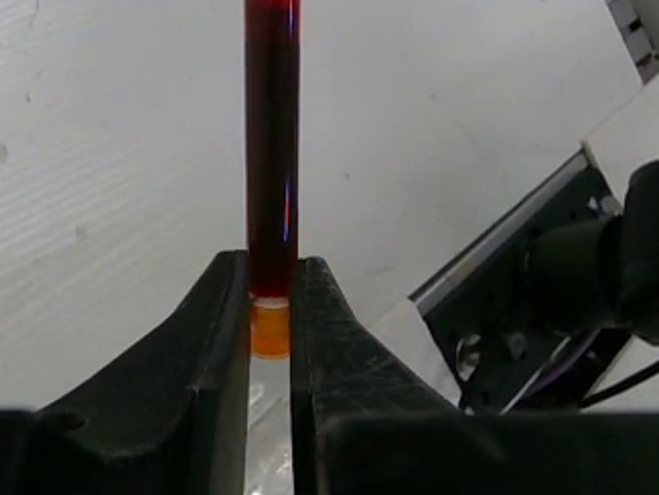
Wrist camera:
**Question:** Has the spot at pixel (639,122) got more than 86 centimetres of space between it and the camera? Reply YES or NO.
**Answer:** NO

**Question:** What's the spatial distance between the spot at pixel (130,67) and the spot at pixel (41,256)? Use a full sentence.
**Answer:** The distance of the spot at pixel (130,67) from the spot at pixel (41,256) is about 9.6 centimetres.

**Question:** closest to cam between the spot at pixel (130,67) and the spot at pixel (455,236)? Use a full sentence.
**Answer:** Between the spot at pixel (130,67) and the spot at pixel (455,236), the lens is nearest to the spot at pixel (130,67).

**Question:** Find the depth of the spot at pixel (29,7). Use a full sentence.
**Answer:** The spot at pixel (29,7) appears at a camera distance of 32.8 centimetres.

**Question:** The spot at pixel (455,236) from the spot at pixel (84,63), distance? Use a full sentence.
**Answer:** The Euclidean distance from the spot at pixel (455,236) to the spot at pixel (84,63) measures 23.1 centimetres.

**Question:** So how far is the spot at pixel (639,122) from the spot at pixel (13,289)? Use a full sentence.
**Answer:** Taking depth into account, the spot at pixel (639,122) and the spot at pixel (13,289) are 46.6 centimetres apart.

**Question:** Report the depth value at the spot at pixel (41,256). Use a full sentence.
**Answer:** In this image, the depth of the spot at pixel (41,256) is roughly 31.9 centimetres.

